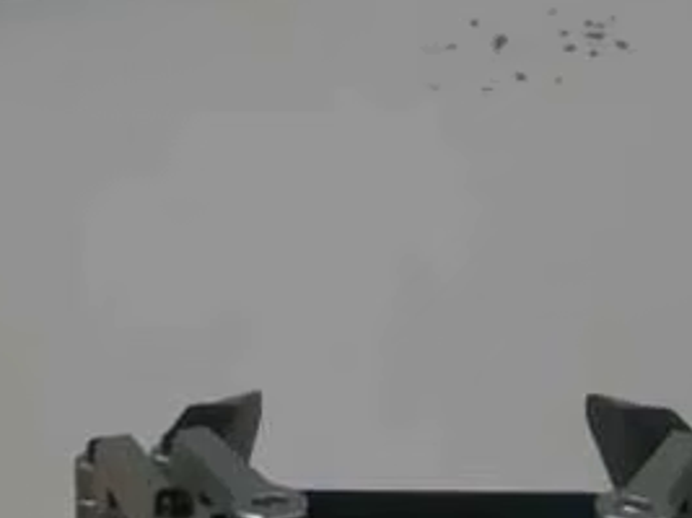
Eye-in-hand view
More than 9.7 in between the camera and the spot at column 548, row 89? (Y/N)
Y
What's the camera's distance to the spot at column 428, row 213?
15.3 in, roughly.
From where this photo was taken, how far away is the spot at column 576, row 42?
It's about 18.8 in away.
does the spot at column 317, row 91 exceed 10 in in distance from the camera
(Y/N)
Y
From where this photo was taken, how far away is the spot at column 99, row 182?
17.8 in from the camera.
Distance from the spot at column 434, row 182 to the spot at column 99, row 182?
Roughly 7.0 in in a straight line.
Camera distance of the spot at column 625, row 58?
Estimated at 18.0 in.
